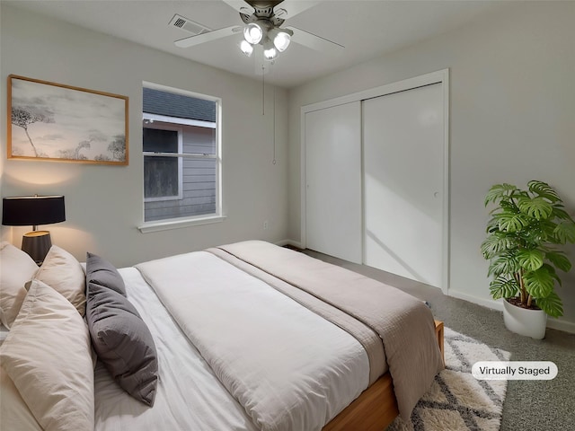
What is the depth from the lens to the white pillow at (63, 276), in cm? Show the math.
Opposite edges: (36, 273), (84, 312)
Physical size parallel to the image plane ~ 30.9 cm
Apparent size = sqrt((84 - 36)**2 + (312 - 273)**2) = 62 px
Focal length ~ 290 px
Depth = focal length * physical size / apparent size = 290 * 30.9 / 62 = 144.5 cm
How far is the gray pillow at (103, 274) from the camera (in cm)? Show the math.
Opposite edges: (87, 253), (126, 296)
Physical size parallel to the image plane ~ 31.7 cm
Apparent size = sqrt((126 - 87)**2 + (296 - 253)**2) = 58 px
Depth = focal length * physical size / apparent size = 290 * 31.7 / 58 = 158.5 cm
